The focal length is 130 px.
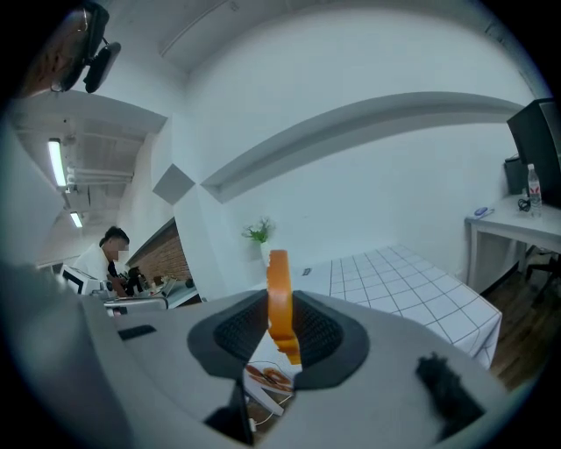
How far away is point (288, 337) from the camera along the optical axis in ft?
0.315

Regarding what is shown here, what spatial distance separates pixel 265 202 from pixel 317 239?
1.319ft

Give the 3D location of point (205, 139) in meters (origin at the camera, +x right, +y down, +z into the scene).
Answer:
(-0.556, -0.603, 0.798)

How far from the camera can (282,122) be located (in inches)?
24.08

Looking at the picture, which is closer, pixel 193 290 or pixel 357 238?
pixel 357 238

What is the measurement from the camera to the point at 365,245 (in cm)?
64.9

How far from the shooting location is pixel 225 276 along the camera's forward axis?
31.80 inches

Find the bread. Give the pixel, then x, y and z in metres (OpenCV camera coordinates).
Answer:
(279, 299), at (-0.002, 0.066, 0.104)

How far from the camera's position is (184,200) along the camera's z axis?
2.816ft

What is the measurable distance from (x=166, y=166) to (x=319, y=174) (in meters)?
1.013

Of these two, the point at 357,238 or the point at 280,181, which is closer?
the point at 357,238

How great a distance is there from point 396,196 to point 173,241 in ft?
6.424

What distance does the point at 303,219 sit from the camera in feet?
2.503

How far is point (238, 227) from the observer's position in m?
0.934

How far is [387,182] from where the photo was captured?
0.577 metres

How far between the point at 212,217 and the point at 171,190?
40.8 cm

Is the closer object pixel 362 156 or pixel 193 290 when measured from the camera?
pixel 362 156

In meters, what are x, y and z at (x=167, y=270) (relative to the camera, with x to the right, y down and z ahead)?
(-1.482, 0.629, 1.353)
